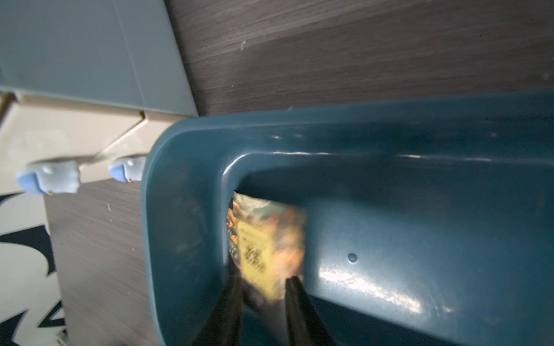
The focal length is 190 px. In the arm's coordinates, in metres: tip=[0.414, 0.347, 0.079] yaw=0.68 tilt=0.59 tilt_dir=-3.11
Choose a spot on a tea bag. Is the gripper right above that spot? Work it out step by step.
Tea bag: pixel (269, 239)
Spot straight below the gripper: (288, 261)
Gap right in the picture ≈ -0.010 m
Gap up in the picture ≈ 0.013 m
Picture right, in the arm's axes = (cos(yaw), sin(yaw)) = (cos(0.68), sin(0.68)) = (0.778, 0.629)
Picture up, in the arm's axes = (-sin(yaw), cos(yaw)) = (-0.629, 0.778)
Move = gap right × picture right + gap up × picture up = -0.010 × (0.778, 0.629) + 0.013 × (-0.629, 0.778) = (-0.016, 0.004) m
Target = tip + move = (0.414, 0.347) + (-0.016, 0.004) = (0.398, 0.351) m
Length of the move = √((-0.016)² + 0.004²) = 0.016 m
Lined up (within 0.02 m)? 0.016 < 0.02, so yes
